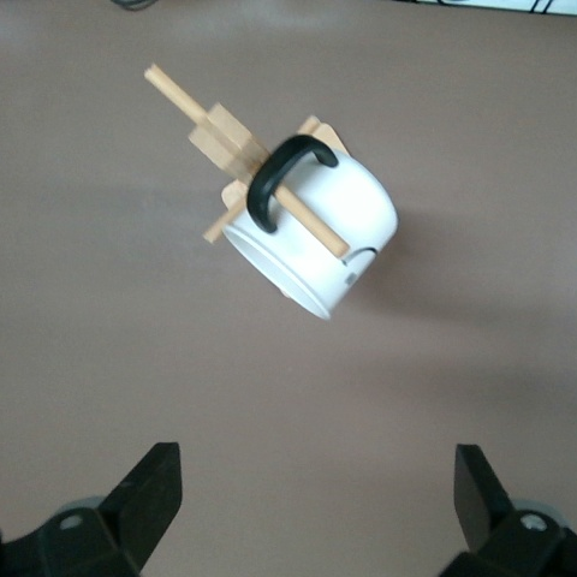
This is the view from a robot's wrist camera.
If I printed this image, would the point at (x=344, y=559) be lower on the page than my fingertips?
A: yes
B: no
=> A: yes
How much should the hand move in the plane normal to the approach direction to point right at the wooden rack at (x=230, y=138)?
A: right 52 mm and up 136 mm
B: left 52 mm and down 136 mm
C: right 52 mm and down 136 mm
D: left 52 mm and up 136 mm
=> D: left 52 mm and up 136 mm
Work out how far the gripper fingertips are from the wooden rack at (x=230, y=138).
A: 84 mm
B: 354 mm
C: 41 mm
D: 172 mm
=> D: 172 mm
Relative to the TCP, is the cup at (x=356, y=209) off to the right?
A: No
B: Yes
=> B: Yes
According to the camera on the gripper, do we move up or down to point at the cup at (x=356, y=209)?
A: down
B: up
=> B: up
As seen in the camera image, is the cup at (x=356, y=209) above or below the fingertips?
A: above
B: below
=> A: above
